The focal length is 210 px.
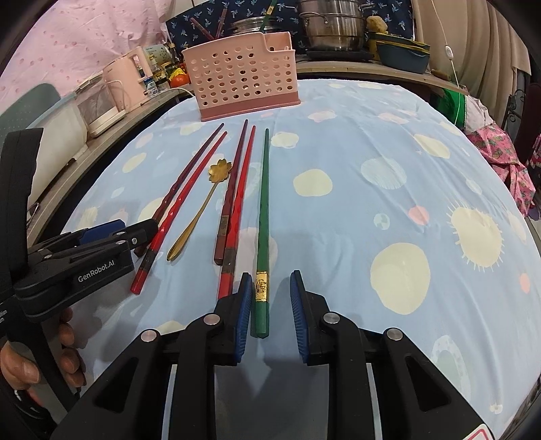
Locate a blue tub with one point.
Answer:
(402, 54)

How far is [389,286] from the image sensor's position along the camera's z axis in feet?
0.358

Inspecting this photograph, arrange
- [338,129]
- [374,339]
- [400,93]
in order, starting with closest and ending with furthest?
[374,339] < [338,129] < [400,93]

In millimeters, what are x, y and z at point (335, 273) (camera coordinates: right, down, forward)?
(39, 28, 122)

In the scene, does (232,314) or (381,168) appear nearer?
(232,314)

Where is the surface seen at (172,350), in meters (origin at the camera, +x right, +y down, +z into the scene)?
(-0.037, 0.046, 0.062)

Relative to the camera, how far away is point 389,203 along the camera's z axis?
0.148 meters

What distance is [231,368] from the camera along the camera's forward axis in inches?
3.74

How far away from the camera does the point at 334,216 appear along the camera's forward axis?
15.0 cm

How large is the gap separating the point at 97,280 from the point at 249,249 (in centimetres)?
10.5

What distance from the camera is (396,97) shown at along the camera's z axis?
327mm

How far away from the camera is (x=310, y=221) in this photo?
0.151 meters

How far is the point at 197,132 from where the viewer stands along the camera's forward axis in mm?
298

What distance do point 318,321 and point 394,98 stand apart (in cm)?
45.4

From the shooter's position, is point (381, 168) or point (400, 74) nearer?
point (381, 168)

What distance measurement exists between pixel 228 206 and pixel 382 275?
128 mm

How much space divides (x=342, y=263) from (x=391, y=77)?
0.735m

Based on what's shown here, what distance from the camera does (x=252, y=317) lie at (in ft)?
0.372
